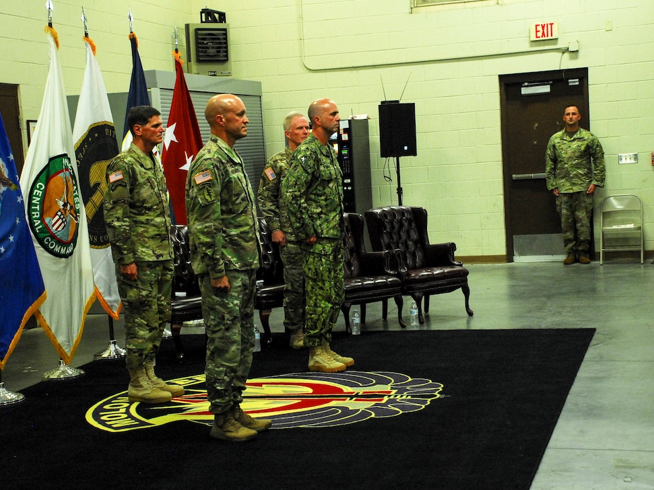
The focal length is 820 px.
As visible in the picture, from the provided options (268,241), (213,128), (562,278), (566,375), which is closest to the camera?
(213,128)

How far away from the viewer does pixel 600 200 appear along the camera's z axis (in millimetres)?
10305

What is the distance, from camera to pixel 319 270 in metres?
5.21

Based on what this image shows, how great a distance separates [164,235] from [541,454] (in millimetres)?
2458

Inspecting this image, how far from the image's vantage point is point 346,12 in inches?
429

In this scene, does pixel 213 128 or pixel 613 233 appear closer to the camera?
pixel 213 128

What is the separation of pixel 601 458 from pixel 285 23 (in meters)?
8.71

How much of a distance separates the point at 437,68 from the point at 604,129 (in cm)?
221

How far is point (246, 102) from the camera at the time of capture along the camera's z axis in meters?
10.7

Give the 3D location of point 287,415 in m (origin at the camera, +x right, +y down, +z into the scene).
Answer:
(-0.21, 0.91, 4.38)

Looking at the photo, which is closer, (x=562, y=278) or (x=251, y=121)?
(x=562, y=278)

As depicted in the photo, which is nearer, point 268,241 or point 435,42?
point 268,241

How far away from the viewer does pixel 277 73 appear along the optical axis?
36.8 feet

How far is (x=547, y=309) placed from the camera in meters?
7.21

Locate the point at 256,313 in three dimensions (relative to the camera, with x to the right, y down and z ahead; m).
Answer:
(-0.70, 0.68, 8.12)

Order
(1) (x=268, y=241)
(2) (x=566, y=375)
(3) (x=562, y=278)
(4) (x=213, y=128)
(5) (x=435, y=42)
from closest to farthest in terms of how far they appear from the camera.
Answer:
1. (4) (x=213, y=128)
2. (2) (x=566, y=375)
3. (1) (x=268, y=241)
4. (3) (x=562, y=278)
5. (5) (x=435, y=42)

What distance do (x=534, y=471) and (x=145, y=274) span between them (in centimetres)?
247

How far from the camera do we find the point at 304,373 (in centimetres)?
534

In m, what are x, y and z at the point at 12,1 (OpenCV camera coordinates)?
(-2.95, -2.29, 7.69)

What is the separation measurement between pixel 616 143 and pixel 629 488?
25.4 ft

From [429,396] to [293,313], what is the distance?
194 centimetres

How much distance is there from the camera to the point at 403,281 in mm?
6884

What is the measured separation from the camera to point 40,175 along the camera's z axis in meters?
5.72
